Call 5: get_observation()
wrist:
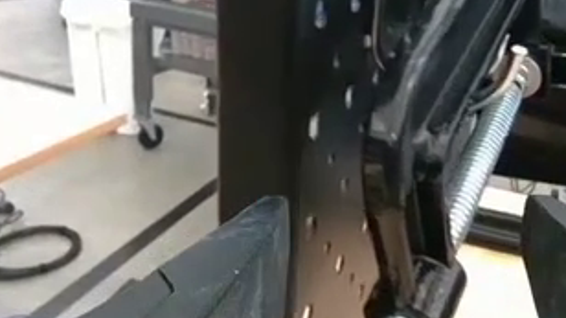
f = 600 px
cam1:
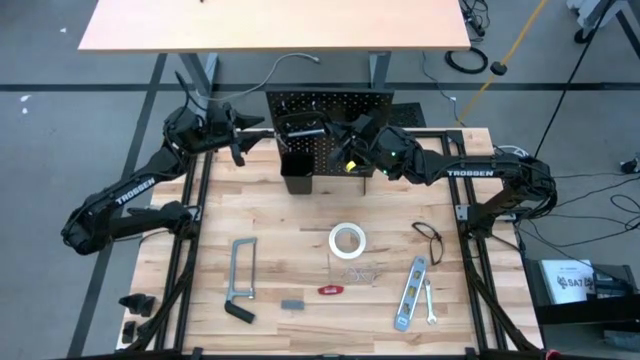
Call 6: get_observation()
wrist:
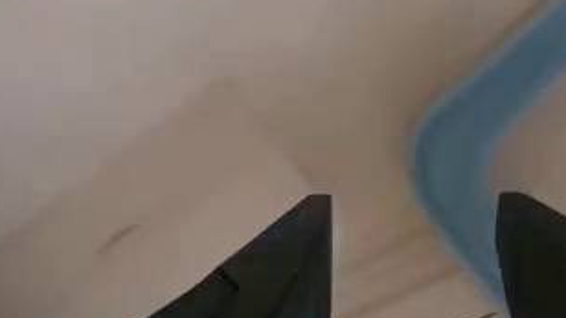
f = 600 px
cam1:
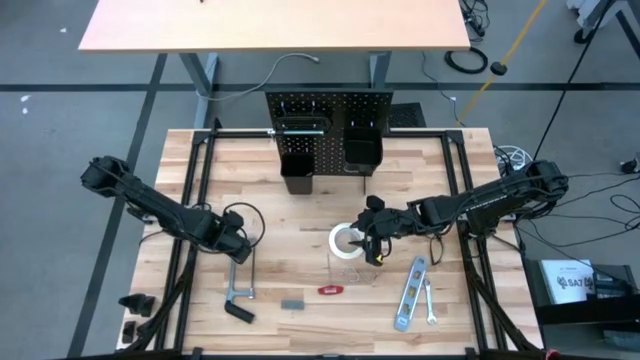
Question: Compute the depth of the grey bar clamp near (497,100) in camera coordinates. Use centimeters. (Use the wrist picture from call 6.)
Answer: Roughly 12.0 cm.

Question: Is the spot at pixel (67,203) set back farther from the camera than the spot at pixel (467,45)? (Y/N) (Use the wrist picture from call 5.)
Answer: Y

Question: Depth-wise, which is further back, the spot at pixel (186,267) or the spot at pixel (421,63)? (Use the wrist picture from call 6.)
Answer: The spot at pixel (186,267) is more distant.

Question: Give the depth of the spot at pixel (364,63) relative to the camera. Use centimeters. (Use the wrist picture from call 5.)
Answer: I'd say 15.5 cm.

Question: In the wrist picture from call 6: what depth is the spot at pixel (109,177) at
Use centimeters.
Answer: 14.0 cm from the camera.

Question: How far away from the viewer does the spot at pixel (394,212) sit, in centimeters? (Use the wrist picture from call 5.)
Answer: About 13.8 cm from the camera.

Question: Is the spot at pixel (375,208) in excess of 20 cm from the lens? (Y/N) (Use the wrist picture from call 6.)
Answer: N

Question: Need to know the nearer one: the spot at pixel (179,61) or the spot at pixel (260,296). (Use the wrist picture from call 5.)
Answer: The spot at pixel (260,296) is closer to the camera.

